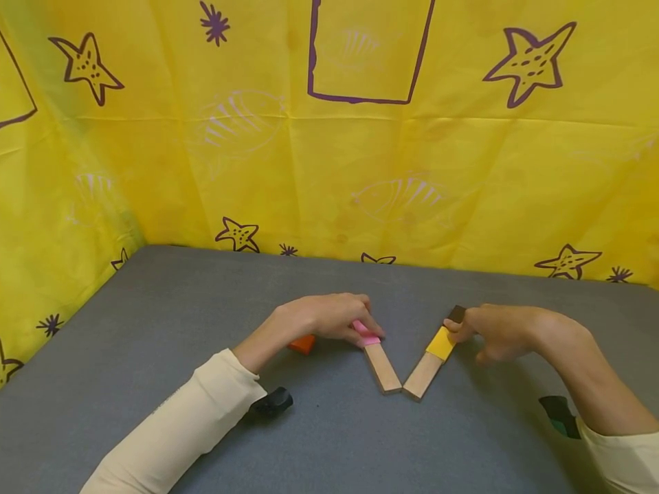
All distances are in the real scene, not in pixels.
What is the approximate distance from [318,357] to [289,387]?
0.06m

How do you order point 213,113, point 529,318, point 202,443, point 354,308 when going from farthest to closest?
point 213,113, point 354,308, point 529,318, point 202,443

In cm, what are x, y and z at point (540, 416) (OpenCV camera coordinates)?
(25.9, 23.4, 41.9)

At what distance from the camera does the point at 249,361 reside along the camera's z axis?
349 millimetres

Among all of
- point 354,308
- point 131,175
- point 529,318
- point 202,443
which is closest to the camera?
point 202,443

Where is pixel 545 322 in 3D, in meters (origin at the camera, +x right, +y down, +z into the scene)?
(0.217, 0.085, 0.343)

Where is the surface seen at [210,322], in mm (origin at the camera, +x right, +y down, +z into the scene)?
(-199, 140, 518)

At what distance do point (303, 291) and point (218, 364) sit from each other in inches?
10.40

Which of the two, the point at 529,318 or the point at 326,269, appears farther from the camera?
the point at 326,269

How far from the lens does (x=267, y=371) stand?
1.470 feet

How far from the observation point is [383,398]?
0.43 m

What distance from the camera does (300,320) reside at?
0.38 metres

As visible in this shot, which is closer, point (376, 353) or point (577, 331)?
point (577, 331)

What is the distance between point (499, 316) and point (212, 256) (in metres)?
0.51

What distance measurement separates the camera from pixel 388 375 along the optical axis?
1.445ft

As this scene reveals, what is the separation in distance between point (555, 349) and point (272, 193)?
463 mm

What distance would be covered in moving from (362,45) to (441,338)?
0.46 meters

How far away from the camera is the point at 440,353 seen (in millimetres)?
475

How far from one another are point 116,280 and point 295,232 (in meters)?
0.36

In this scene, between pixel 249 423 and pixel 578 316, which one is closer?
pixel 249 423

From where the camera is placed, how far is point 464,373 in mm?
464

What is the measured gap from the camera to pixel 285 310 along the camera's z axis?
39.7 cm

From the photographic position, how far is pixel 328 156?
1.689ft
